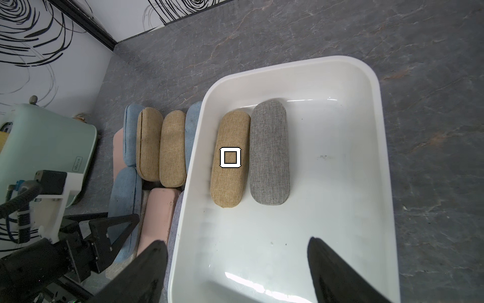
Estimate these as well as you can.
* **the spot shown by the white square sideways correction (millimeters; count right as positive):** -13
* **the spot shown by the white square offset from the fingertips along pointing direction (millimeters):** 183
